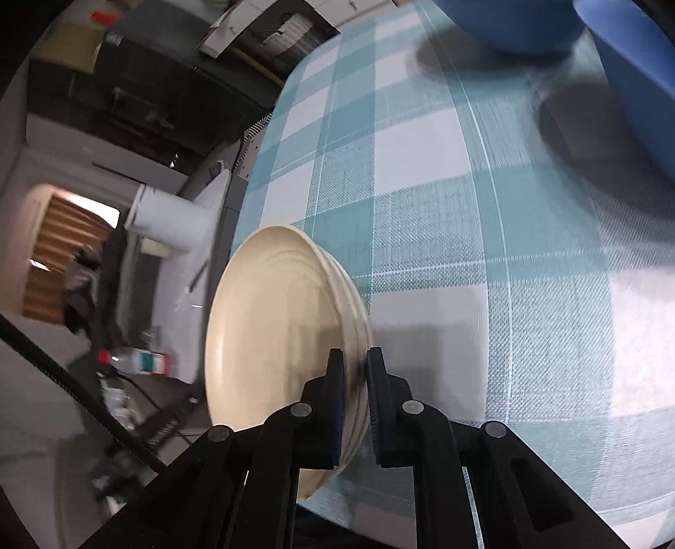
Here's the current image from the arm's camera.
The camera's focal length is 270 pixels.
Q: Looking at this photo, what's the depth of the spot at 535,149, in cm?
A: The camera is 11.7 centimetres from the spot at 535,149.
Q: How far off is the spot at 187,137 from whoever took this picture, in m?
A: About 1.791 metres from the camera.
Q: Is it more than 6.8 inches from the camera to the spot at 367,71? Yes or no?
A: Yes.
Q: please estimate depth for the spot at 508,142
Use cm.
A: That's 12.9 centimetres.
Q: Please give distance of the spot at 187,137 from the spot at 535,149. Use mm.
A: approx 2433 millimetres
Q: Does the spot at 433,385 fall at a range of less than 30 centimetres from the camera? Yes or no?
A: Yes.
